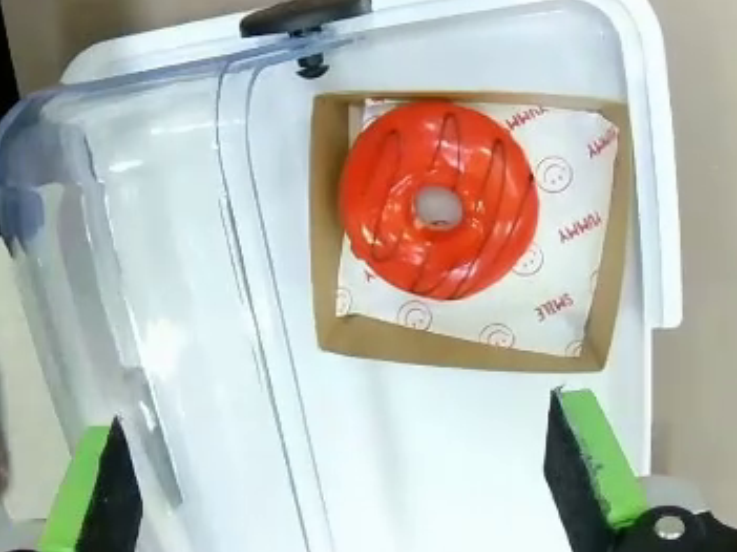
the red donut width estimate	9.2 centimetres
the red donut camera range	33.8 centimetres
